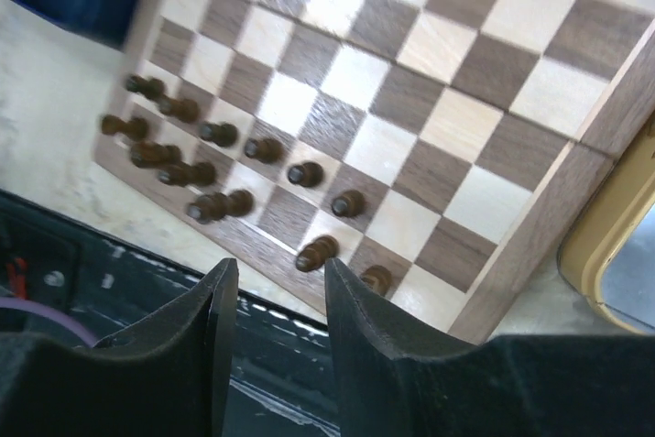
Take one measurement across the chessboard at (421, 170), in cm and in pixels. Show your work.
Physical size ≈ 29.8 cm
Endpoints: (109, 170), (607, 170)
Apparent size = 607 - 109 = 498 px
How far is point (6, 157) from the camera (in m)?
0.368
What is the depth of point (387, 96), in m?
0.212
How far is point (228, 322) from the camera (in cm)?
12.0
